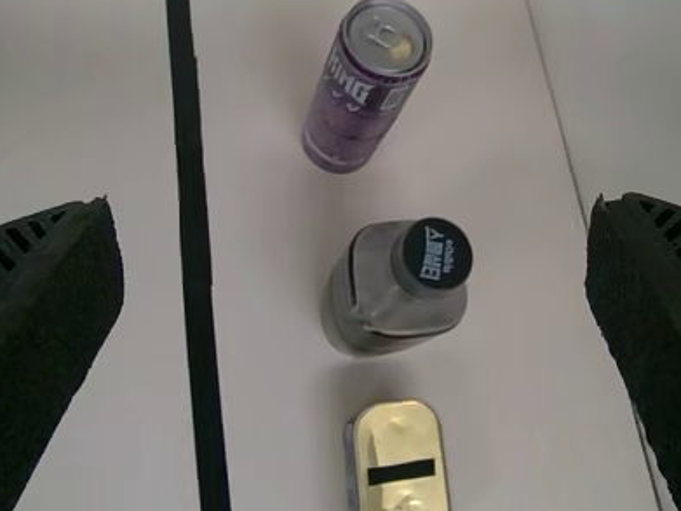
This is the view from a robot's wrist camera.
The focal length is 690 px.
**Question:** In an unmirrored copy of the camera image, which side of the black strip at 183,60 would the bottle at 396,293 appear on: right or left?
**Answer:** Right

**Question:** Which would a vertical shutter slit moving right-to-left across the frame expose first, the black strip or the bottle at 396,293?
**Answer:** The bottle

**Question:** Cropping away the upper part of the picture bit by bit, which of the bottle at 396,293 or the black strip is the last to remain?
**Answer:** The bottle

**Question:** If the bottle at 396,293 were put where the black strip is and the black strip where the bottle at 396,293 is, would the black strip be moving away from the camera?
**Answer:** No

